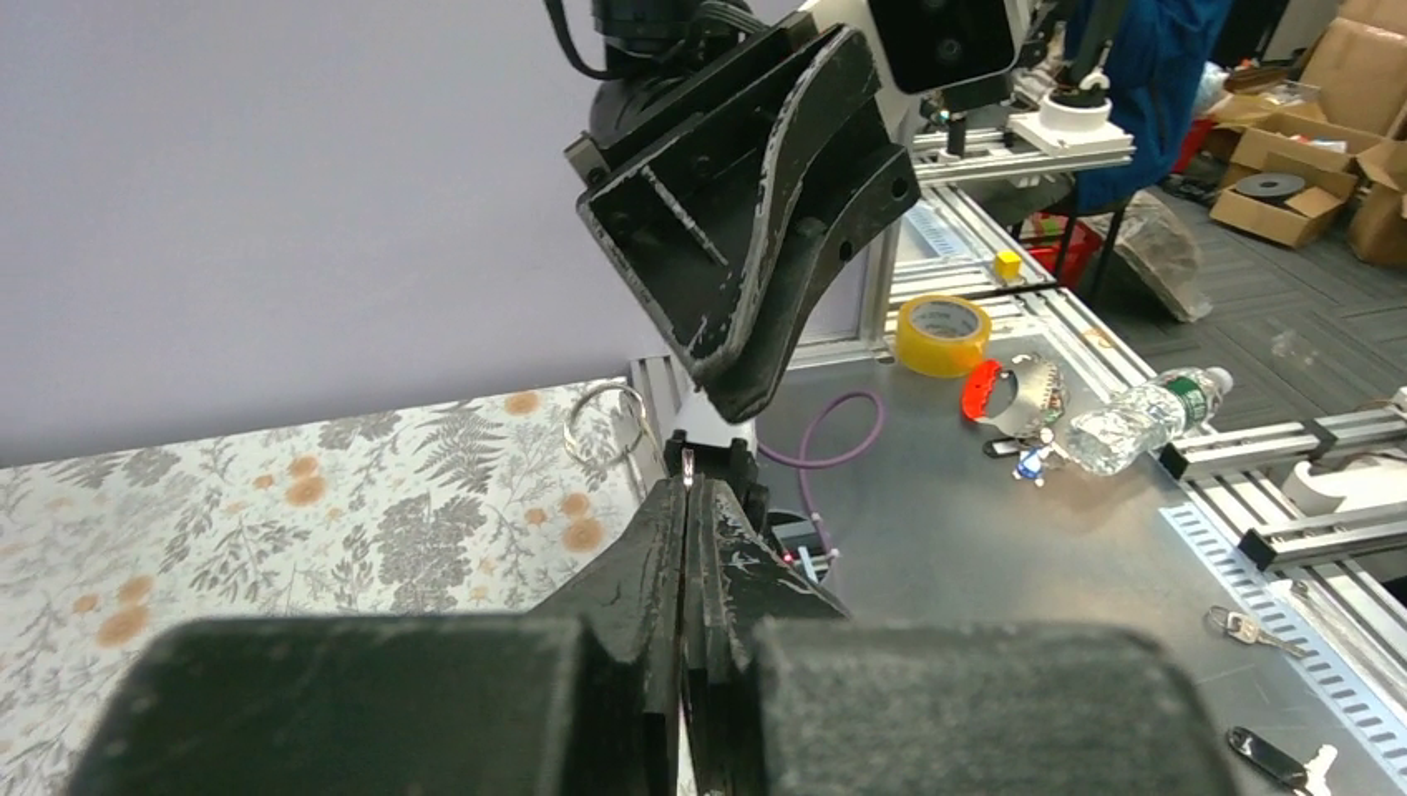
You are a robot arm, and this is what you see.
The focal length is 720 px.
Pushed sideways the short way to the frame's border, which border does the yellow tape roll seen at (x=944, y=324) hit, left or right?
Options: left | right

right

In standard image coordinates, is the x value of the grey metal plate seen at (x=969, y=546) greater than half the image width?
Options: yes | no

yes

